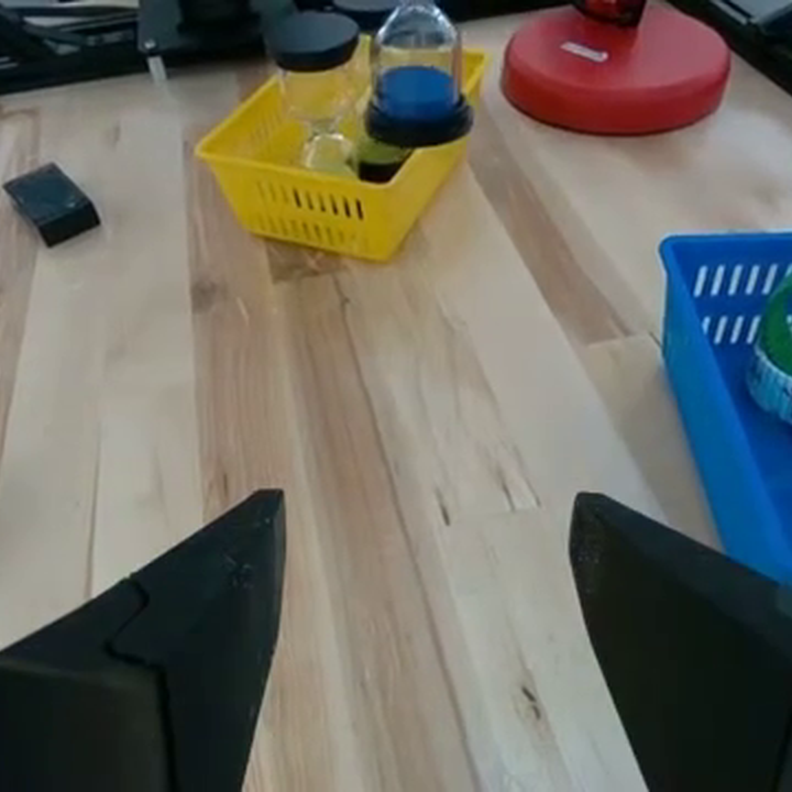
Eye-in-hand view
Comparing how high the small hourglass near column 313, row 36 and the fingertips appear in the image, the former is higher.
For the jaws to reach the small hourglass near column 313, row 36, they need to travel 3cm left, 10cm up and 29cm forward.
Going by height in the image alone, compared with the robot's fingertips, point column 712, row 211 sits higher.
